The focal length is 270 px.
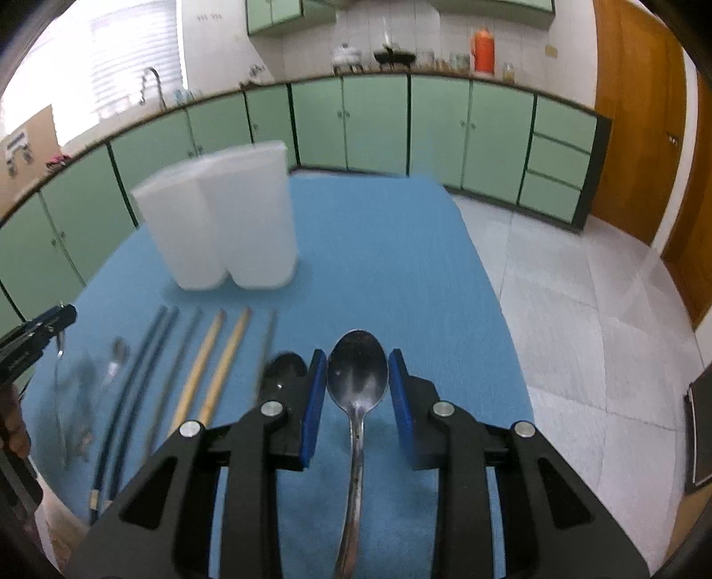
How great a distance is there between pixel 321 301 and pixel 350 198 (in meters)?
0.21

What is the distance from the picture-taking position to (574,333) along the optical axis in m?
0.78

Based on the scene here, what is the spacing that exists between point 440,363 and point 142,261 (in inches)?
15.95

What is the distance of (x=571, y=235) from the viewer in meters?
1.26

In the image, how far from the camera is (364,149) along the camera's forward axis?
168.9 centimetres

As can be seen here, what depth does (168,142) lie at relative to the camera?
1.02 metres

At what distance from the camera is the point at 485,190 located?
57.28 inches

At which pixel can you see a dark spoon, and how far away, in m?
[285, 368], 0.171 m

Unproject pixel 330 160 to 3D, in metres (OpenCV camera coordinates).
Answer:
(-0.206, -0.989, 1.869)

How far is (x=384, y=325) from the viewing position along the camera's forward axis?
213 mm

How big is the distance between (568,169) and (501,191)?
45.8 cm

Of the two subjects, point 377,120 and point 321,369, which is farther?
point 377,120

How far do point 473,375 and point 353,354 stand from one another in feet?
0.34

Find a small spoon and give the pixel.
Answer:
(117, 356)

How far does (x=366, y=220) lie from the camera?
0.33 metres

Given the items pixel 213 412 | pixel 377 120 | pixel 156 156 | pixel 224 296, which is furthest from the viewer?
pixel 377 120

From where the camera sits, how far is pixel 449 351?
19.3 cm

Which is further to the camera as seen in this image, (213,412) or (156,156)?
(156,156)

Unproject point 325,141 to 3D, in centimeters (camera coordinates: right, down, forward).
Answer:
(-23.8, -110.5, 178.1)
